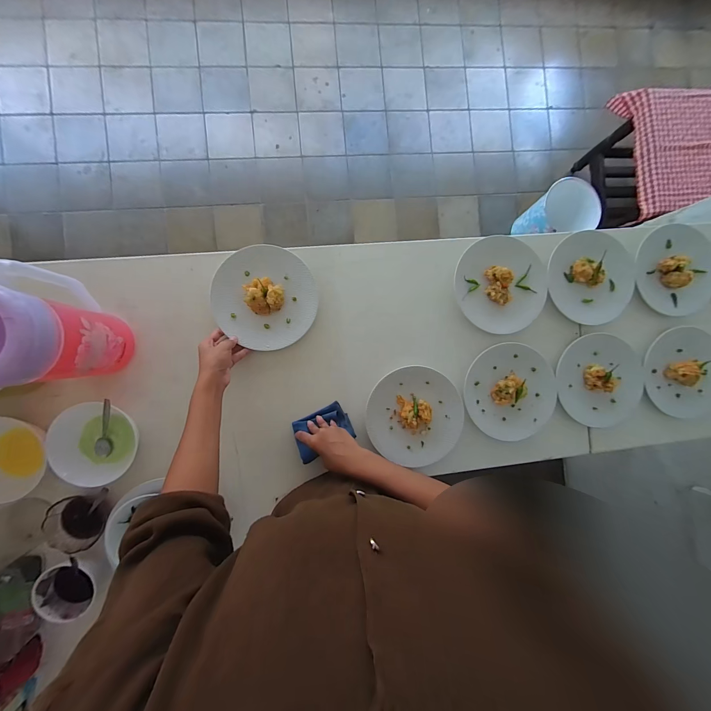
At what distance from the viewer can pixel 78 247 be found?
1334 mm

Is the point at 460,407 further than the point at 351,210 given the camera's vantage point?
No

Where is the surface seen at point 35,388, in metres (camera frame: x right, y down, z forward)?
(-0.620, 0.065, 0.583)

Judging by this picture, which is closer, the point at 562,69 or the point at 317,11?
the point at 317,11

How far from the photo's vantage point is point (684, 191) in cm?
117.0

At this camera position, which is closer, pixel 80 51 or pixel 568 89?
pixel 80 51

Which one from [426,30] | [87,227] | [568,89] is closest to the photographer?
[87,227]

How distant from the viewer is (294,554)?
248mm

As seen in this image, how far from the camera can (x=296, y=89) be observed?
144.6 cm

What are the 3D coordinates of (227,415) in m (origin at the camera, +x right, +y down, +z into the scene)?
(-0.254, 0.118, 0.598)

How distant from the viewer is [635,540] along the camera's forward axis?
125.8 cm

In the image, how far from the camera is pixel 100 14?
1.381 meters

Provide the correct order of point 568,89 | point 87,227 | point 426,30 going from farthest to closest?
point 568,89 → point 426,30 → point 87,227

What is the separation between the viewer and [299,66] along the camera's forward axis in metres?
1.451

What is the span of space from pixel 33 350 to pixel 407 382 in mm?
576

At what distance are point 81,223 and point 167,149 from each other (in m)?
0.505

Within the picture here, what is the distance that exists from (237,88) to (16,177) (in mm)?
1063

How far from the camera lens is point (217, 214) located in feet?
4.474

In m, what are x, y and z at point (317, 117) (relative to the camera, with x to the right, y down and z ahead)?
(-0.183, -1.149, 1.451)

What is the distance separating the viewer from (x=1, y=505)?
0.581 metres

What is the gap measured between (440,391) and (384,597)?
1.472 feet

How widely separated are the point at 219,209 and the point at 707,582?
2.374m

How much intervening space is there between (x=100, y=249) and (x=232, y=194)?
646 mm
